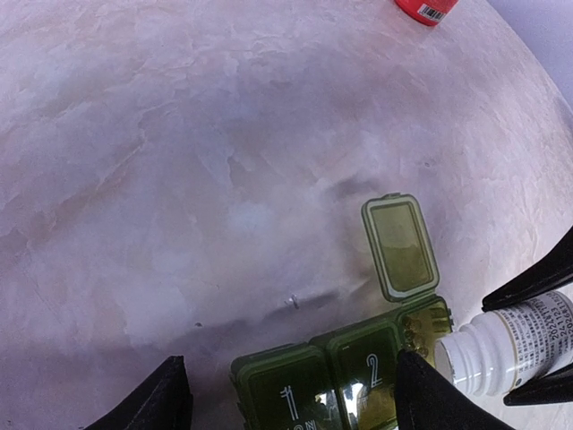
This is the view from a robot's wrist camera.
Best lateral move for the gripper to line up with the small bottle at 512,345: right.
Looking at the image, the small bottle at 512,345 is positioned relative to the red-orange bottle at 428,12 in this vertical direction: down.
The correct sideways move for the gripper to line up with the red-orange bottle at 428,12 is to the right.
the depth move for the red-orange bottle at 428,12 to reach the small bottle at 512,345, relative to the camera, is closer
